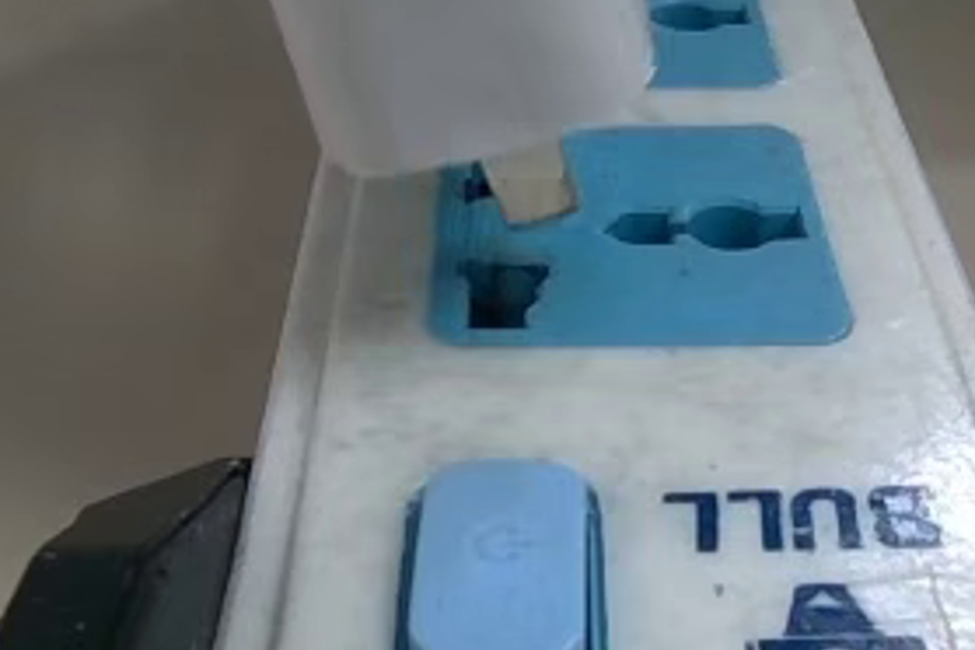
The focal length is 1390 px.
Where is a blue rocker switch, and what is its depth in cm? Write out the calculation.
Pixel: (497, 585)
Edge pixels: (403, 588), (595, 588)
Apparent size = 595 - 403 = 192 px
True size ≈ 1.2 cm
Distance = focal length × true size / apparent size = 1390 × 1.2 / 192 = 8.7 cm
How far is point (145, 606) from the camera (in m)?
0.079
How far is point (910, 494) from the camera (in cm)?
9.3
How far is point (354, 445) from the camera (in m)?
0.098
